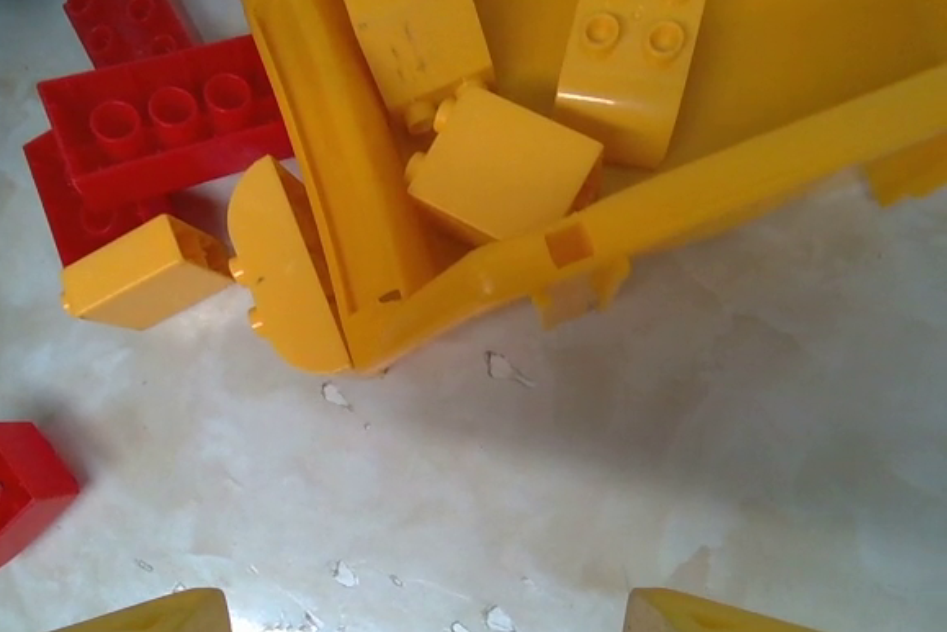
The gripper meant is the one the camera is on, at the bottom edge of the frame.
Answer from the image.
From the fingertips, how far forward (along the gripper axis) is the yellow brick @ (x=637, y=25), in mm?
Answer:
around 117 millimeters
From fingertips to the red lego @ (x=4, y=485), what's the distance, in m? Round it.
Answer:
around 0.17 meters
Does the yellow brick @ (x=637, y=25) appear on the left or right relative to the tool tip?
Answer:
right
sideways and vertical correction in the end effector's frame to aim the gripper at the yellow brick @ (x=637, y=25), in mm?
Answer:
55 millimeters to the right, 82 millimeters up
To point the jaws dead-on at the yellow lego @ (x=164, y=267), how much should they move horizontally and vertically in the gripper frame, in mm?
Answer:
73 millimeters to the left, 22 millimeters up
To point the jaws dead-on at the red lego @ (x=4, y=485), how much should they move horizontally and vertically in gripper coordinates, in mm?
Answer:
130 millimeters to the left, 43 millimeters down
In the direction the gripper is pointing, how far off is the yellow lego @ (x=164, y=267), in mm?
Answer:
around 106 millimeters
